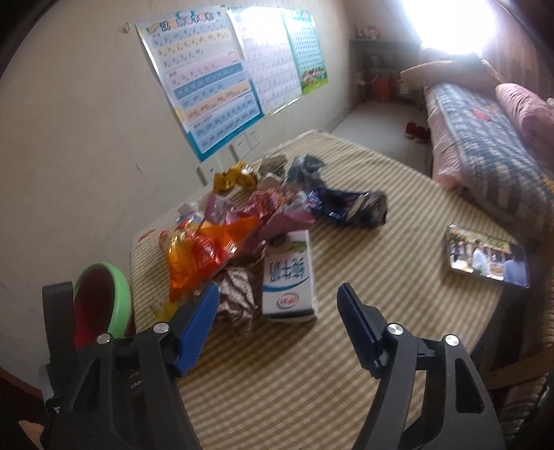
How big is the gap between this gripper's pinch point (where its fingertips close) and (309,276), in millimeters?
84

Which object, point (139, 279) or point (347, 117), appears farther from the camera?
point (347, 117)

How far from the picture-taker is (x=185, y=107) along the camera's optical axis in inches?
22.32

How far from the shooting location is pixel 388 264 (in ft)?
0.751

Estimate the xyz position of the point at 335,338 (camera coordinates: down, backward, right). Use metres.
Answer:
(0.107, -0.193, 0.059)

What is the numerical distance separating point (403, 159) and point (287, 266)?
3.994 feet

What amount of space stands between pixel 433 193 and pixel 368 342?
32.0 centimetres

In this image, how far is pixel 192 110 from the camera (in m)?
0.595

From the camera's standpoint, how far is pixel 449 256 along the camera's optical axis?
7.72 inches

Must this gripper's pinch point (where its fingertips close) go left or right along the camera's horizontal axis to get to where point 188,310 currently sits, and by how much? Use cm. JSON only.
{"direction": "left", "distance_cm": 4.3}

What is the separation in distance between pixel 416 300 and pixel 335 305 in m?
0.094

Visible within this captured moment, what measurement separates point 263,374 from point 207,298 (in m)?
0.142

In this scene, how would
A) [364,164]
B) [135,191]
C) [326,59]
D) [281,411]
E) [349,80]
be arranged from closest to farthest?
[281,411], [364,164], [135,191], [326,59], [349,80]

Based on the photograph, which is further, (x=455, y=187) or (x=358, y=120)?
(x=358, y=120)

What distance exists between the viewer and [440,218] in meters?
0.244

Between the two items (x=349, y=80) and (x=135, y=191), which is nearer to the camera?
(x=135, y=191)

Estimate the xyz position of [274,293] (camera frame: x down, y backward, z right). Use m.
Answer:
(0.059, -0.206, -0.004)

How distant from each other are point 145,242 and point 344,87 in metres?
1.883

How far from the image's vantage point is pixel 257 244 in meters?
0.251

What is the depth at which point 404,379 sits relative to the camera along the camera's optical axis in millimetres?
46

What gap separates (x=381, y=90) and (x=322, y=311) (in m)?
2.363

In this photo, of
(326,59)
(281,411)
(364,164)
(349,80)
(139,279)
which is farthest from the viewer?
(349,80)

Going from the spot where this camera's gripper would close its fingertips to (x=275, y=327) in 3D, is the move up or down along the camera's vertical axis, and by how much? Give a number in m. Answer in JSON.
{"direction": "down", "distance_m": 0.067}

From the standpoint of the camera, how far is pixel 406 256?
228mm

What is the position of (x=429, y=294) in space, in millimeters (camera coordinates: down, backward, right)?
(68, -188, 170)

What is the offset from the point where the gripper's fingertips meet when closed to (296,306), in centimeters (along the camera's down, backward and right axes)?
(3.2, -6.1, 1.6)

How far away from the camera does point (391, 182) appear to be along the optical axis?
12.52 inches
